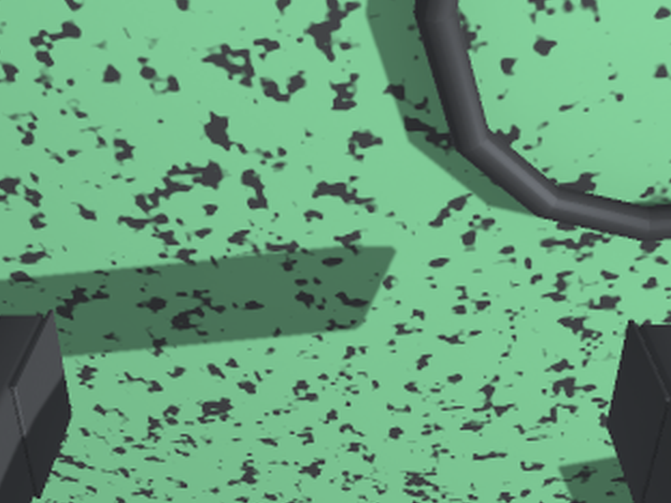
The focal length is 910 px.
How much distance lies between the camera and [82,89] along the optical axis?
0.14 meters

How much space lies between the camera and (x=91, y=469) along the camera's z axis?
0.703 ft

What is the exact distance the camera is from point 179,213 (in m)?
0.16

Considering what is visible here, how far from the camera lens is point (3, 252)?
16.5cm

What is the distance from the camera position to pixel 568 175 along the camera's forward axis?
0.15 meters

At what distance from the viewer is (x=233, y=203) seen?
154 millimetres

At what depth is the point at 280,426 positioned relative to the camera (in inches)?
7.80

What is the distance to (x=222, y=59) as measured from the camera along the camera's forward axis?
0.13m
